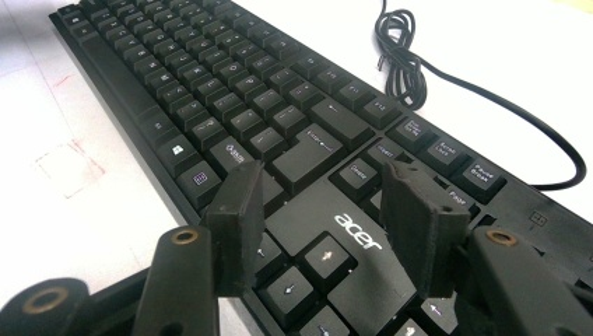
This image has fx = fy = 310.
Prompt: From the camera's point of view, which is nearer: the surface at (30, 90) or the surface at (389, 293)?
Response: The surface at (389, 293), by the look of it.

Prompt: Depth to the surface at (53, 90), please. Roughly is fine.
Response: Depth: 9 inches.

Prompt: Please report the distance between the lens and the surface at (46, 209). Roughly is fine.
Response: Roughly 6 inches from the viewpoint.

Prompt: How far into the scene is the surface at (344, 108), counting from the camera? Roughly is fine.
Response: It's 7 inches away.

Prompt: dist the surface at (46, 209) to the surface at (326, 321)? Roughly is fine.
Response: approx 6 inches

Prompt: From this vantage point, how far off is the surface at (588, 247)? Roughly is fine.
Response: I'd estimate 5 inches.

